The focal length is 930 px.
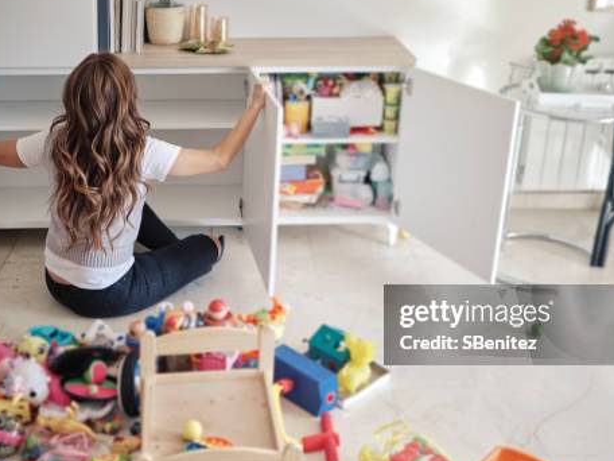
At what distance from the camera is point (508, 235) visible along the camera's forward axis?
3287mm

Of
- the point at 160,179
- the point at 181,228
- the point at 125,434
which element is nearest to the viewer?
the point at 125,434

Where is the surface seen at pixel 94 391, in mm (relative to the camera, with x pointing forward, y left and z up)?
(2141, 491, -372)

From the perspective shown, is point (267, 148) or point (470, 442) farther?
point (267, 148)

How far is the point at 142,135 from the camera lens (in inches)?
94.0

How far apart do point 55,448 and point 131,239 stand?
718mm

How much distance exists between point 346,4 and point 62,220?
1385 mm

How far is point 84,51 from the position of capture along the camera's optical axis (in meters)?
2.80

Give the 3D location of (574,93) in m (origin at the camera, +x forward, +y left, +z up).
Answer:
(3.03, -0.87, 0.45)

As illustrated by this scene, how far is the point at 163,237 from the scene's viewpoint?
9.47 feet

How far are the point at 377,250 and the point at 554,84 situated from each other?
806mm

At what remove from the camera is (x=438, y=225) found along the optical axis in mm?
2870

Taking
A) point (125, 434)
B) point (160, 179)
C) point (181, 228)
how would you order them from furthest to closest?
1. point (181, 228)
2. point (160, 179)
3. point (125, 434)

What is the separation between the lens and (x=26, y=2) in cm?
271

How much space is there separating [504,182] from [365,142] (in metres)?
0.65

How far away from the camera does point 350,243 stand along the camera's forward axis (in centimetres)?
323

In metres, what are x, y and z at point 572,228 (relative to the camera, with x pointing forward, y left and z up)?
(3.44, -0.99, 0.01)

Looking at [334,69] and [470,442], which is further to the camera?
[334,69]

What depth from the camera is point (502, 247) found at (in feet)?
10.5

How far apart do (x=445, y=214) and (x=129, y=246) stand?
0.96m

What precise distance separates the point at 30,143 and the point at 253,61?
2.56 feet

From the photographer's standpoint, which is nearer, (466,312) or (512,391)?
(512,391)

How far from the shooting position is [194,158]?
99.9 inches
